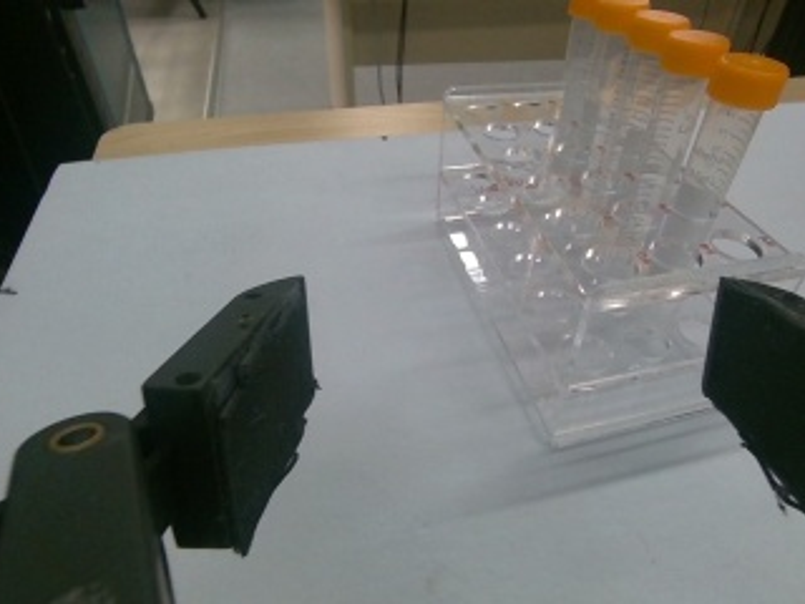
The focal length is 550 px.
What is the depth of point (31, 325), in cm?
22.9
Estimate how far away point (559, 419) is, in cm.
20.2
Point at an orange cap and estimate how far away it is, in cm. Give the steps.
Location: (750, 76)
Opposite edges: (714, 70), (781, 92)
Size in the image = √((781 − 714)² + (92 − 70)²) = 71 px
Real size ≈ 2.0 cm
Distance = focal length × real size ÷ size in the image = 550 × 2.0 ÷ 71 = 15.5 cm
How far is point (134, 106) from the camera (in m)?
1.518
